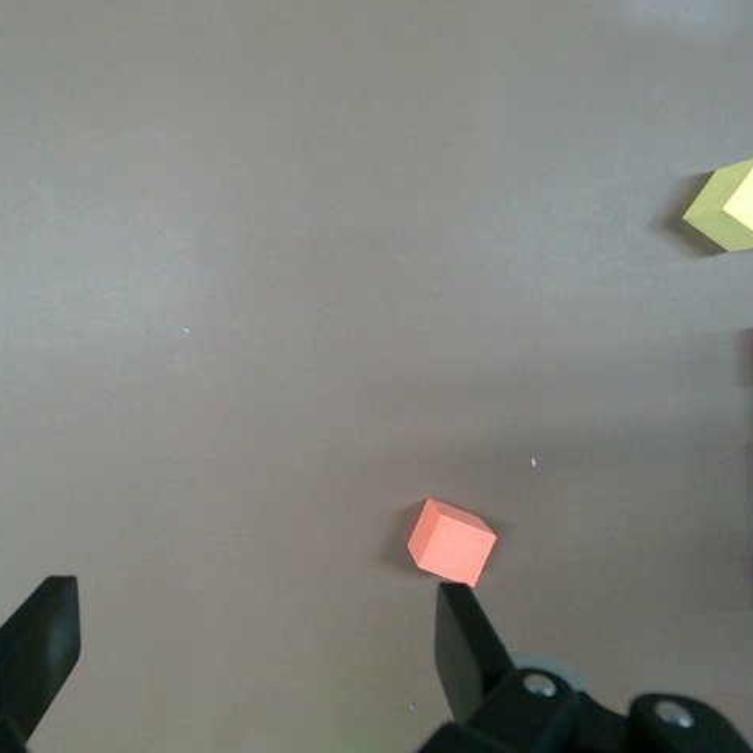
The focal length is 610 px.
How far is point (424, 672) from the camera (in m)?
0.686
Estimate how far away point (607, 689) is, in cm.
68.8
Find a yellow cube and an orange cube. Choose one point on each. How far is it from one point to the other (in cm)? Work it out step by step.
Yellow cube: at (742, 210), depth ~ 57.1 cm
Orange cube: at (451, 545), depth ~ 60.8 cm
Offset in the image plane ~ 42.2 cm
Depth offset = 60.8 - 57.1 = 3.7 cm
Total distance = sqrt(offset in the image plane**2 + depth offset**2) = sqrt(42.2**2 + 3.7**2) = 42.4 cm
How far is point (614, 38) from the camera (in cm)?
61.5
